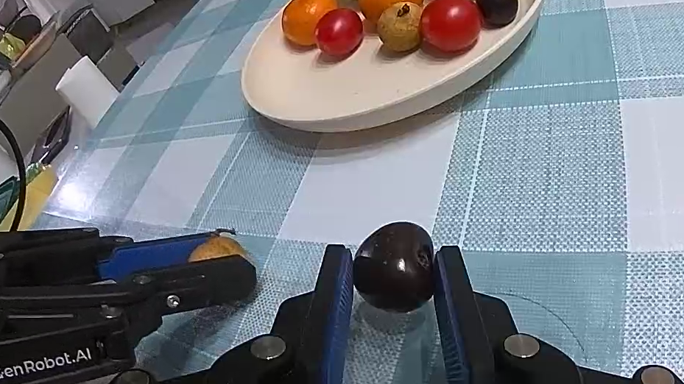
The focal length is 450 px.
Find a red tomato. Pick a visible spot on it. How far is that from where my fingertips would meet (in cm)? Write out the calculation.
Where the fingertips would meet: pixel (394, 275), depth ≈ 12.9 cm
Red tomato: pixel (449, 26), depth ≈ 22.7 cm
Ahead = object depth − fingertip depth = 22.7 − 12.9 = 9.8 cm
Right of the fingertips ≈ 2.9 cm
Down from the fingertips ≈ -10.1 cm
Total distance = √(ahead² + right² + down²) = √(9.8² + 2.9² + (-10.1)²) = 14.4 cm
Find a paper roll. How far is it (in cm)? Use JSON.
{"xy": [85, 89], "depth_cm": 57.5}
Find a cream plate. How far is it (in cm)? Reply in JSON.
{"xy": [297, 89], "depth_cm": 28.0}
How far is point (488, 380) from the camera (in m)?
0.070
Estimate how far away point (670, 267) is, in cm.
12.8
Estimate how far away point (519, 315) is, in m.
0.141
